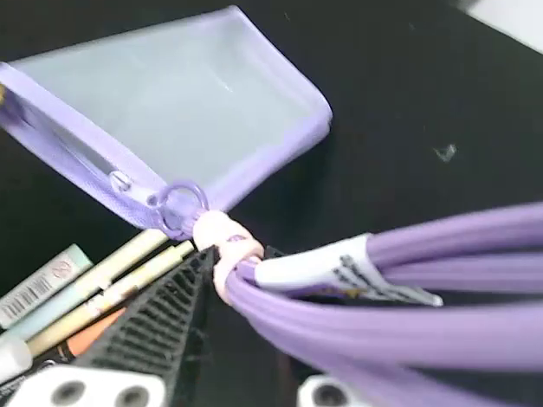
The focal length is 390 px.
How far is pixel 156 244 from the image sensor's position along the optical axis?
27.8 centimetres

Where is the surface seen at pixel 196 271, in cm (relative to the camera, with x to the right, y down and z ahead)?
(-2.2, 2.0, 11.7)

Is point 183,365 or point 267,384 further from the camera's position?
point 267,384

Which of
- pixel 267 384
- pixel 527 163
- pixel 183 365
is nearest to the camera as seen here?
pixel 183 365

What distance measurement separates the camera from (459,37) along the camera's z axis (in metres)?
0.40

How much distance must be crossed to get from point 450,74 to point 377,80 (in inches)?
3.25

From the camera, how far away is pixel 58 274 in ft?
0.84

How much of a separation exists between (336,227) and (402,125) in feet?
0.39

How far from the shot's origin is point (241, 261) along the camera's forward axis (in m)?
0.12

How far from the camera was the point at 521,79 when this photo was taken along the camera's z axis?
410mm

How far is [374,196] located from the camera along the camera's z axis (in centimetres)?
33.3

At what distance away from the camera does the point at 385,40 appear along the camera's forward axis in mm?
375

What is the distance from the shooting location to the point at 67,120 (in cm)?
19.1

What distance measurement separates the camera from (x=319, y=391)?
76mm

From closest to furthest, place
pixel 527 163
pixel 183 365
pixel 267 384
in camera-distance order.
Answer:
pixel 183 365 < pixel 267 384 < pixel 527 163

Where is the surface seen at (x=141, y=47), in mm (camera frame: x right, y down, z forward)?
(-94, -113, 282)

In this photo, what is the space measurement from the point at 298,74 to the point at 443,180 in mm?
160

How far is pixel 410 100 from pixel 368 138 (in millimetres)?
62

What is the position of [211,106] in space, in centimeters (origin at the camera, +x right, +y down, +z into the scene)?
(-4.3, -7.1, 28.3)

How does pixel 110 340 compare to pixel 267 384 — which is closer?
pixel 110 340

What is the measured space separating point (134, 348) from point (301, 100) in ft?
0.91

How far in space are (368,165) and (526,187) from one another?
6.48 inches
